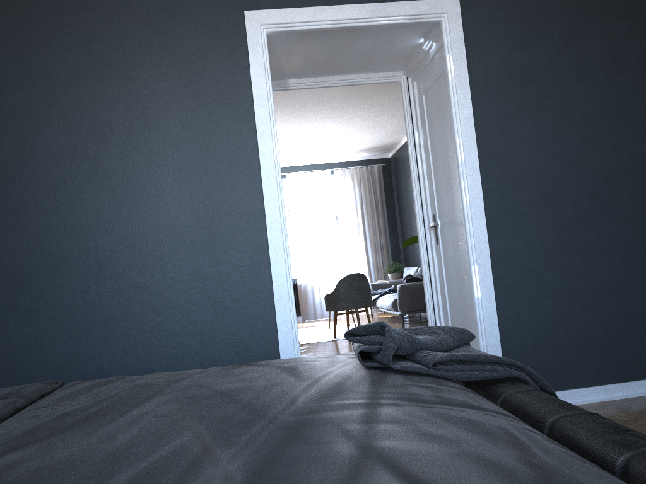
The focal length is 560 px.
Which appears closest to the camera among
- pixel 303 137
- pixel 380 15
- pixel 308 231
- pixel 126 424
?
pixel 126 424

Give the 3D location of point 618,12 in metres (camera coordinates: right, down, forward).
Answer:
(1.68, -1.36, 3.18)

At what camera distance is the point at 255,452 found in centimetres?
81

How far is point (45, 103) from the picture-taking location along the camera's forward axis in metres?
2.86

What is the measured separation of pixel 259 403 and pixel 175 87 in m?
2.28

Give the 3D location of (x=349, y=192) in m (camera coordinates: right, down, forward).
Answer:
(0.51, -1.10, 10.56)

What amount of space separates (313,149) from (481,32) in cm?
672

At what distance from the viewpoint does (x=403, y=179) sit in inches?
396

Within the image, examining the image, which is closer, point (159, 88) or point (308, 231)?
point (159, 88)

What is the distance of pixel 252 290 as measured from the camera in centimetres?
291

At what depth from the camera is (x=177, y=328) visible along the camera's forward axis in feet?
9.41

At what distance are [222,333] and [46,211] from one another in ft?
3.55

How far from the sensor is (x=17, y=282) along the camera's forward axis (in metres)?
2.81

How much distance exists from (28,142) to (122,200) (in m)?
0.55

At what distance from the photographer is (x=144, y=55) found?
292 cm

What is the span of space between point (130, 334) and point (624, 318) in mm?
2660

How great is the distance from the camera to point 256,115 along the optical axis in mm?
2930

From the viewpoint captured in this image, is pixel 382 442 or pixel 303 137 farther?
pixel 303 137

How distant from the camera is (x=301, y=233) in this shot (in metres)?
10.5

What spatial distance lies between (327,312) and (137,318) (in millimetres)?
7634

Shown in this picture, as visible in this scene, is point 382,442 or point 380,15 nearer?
point 382,442

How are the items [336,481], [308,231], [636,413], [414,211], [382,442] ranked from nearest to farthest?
[336,481] < [382,442] < [636,413] < [414,211] < [308,231]

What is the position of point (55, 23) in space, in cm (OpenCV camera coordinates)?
(-138, -117, 289)
